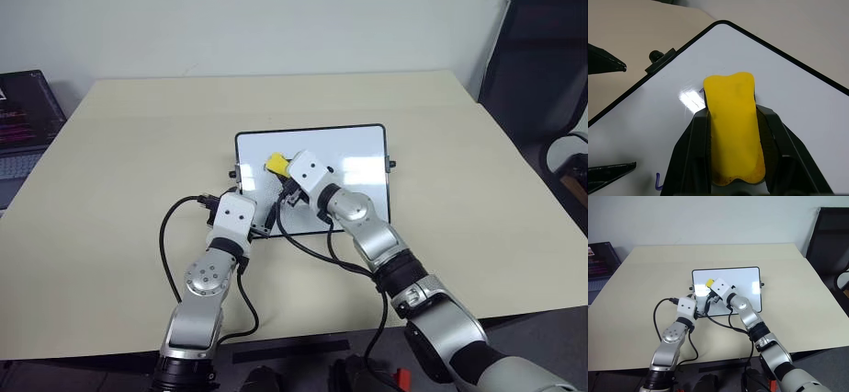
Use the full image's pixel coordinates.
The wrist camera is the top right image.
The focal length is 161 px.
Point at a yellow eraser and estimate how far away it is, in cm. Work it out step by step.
Position in the image: (733, 126)
Endpoints: (729, 75), (739, 178)
Size in pixels = √((739 - 729)² + (178 - 75)²) = 103 px
True size ≈ 6.2 cm
Depth = focal length × true size / size in pixels = 161 × 6.2 / 103 = 9.7 cm
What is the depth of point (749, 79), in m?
0.105
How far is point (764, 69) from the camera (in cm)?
12.9
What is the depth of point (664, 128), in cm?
11.8
